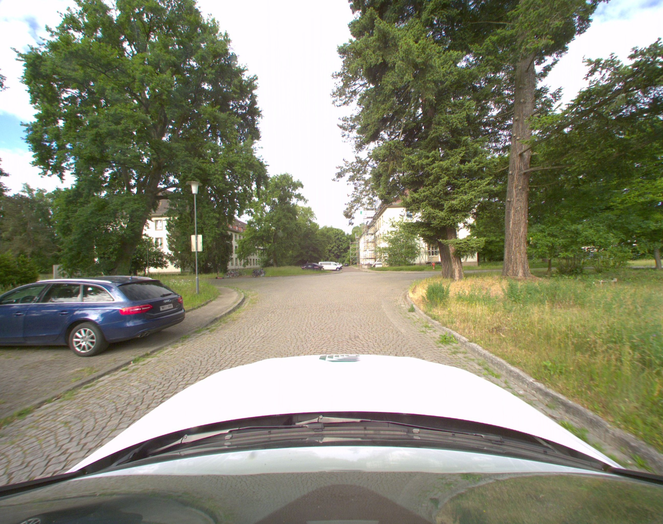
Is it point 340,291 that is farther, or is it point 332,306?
point 340,291

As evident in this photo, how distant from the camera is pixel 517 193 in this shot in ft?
37.0

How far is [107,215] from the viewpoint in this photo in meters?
17.2

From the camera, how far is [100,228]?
55.3 feet

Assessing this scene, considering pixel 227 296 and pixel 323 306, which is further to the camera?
pixel 227 296

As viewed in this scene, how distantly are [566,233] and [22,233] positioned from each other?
3917 inches

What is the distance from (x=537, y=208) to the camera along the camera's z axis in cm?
1409

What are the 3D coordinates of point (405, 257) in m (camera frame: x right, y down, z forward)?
(11.12, -0.43, 39.87)

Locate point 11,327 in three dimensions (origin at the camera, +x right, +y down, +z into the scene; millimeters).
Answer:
(-6171, 1250, 4712)

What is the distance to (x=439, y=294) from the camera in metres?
7.57

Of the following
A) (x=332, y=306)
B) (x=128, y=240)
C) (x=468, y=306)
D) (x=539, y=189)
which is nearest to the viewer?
(x=468, y=306)

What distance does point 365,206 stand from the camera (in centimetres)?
1511

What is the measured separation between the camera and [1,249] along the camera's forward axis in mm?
16800

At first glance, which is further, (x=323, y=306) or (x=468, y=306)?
(x=323, y=306)

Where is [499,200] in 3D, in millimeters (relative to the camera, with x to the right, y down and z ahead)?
(10269, -3681, 15567)

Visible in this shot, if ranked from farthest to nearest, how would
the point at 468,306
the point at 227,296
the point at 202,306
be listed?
1. the point at 227,296
2. the point at 202,306
3. the point at 468,306

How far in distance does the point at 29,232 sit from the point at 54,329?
87494 millimetres

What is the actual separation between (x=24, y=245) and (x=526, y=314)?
93919mm

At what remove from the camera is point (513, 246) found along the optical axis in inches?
454

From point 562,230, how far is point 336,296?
10278 mm

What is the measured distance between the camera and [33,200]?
57790 mm

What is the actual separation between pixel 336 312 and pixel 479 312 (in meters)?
3.95

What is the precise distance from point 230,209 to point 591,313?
29.6 meters
